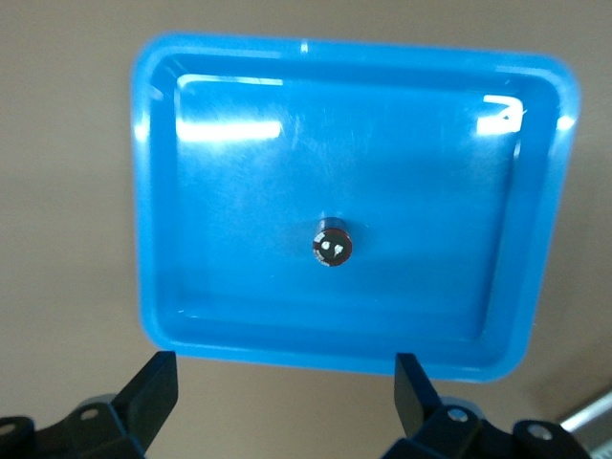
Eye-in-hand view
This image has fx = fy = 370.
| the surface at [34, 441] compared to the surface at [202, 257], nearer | the surface at [34, 441] |
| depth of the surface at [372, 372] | 12.7 inches |
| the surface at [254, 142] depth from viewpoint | 12.2 inches |
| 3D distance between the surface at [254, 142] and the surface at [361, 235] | 4.8 inches |
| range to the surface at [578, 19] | 11.1 inches |
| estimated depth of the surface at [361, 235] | 12.8 inches |
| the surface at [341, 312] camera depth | 13.5 inches |
